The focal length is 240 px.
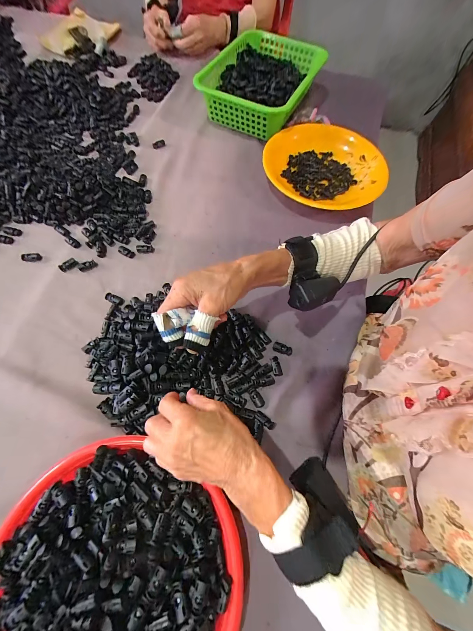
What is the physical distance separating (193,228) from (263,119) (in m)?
0.29

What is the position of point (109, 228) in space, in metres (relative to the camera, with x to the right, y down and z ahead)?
(-0.227, -0.157, 0.439)

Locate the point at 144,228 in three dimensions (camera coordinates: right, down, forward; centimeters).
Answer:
(-16.6, -15.7, 44.1)

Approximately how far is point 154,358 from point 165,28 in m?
0.87

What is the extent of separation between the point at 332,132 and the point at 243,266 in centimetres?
47.9

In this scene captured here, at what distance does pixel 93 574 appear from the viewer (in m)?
0.24

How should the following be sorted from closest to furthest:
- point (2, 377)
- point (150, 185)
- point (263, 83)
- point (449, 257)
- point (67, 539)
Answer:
1. point (449, 257)
2. point (67, 539)
3. point (2, 377)
4. point (150, 185)
5. point (263, 83)

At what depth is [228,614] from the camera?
23.5cm

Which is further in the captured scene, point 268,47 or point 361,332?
point 268,47

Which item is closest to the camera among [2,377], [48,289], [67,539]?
[67,539]

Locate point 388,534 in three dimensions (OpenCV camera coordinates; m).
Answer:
(0.172, 0.247, 0.275)

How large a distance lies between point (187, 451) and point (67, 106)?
0.77 meters

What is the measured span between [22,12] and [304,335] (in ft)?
4.06

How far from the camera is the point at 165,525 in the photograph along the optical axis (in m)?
0.26

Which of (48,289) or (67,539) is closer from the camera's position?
(67,539)

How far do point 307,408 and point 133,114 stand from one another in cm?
74.5

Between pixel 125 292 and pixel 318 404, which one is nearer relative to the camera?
pixel 318 404

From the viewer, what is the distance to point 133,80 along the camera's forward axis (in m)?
0.63

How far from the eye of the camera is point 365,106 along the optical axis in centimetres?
71.0

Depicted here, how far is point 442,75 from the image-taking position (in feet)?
3.63

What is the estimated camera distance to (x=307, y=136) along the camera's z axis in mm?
531

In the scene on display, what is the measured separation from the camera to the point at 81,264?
41.0 cm

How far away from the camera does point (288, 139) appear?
0.52 metres
